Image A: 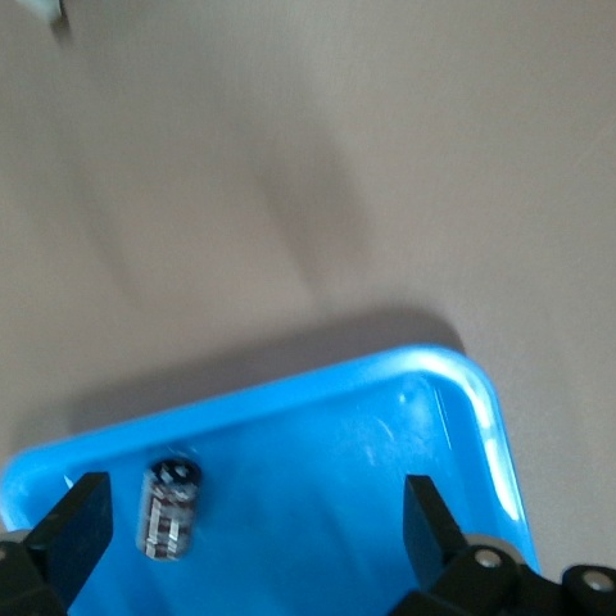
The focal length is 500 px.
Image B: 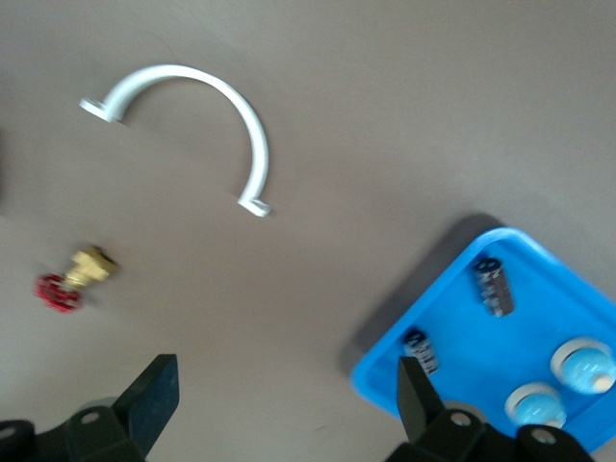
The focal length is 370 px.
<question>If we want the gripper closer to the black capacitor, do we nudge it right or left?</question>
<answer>right</answer>
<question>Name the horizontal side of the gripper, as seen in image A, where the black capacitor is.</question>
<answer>left</answer>
